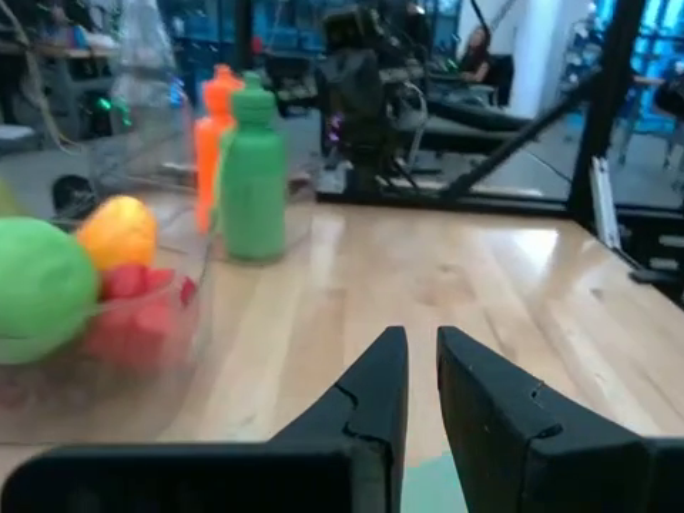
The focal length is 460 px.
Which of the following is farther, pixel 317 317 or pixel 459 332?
pixel 317 317

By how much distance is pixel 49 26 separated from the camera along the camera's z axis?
150.86 inches

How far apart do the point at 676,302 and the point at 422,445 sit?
0.394 meters

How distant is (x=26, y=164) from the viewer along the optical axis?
3.600m

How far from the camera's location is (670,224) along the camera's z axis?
0.731m

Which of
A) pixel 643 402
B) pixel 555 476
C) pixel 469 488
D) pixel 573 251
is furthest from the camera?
pixel 573 251

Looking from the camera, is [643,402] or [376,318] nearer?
[643,402]

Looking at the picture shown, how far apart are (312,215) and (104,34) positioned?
14.727 ft

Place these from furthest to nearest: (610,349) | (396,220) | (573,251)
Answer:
(396,220) > (573,251) > (610,349)

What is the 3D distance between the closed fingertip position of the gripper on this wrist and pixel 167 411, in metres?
0.262

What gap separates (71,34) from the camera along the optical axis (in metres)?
3.925

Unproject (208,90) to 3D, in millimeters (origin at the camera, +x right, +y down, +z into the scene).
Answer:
(-150, -188, 536)

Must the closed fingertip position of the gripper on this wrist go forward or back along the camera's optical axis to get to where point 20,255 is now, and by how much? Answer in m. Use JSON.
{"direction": "forward", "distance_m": 0.149}

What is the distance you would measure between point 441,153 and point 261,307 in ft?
2.656

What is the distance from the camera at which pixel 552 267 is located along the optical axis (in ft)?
1.870

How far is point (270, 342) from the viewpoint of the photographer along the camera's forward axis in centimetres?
40.4

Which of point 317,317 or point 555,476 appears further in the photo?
point 317,317

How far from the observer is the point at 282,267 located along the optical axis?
536mm

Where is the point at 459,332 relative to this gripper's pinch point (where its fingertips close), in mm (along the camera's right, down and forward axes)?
(8, -3, -6)

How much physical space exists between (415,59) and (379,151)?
219 millimetres

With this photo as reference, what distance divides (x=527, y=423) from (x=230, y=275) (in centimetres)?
47.5

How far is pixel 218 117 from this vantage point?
0.540m

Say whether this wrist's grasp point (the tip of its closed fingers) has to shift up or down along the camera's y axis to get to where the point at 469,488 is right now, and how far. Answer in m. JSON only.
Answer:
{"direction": "down", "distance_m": 0.021}

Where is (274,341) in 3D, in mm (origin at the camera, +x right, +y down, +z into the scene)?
(-58, 74, 406)

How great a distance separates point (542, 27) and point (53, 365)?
5488 millimetres

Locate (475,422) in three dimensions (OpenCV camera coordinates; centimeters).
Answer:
(2.3, 2.8, 7.6)

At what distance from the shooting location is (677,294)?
520 mm
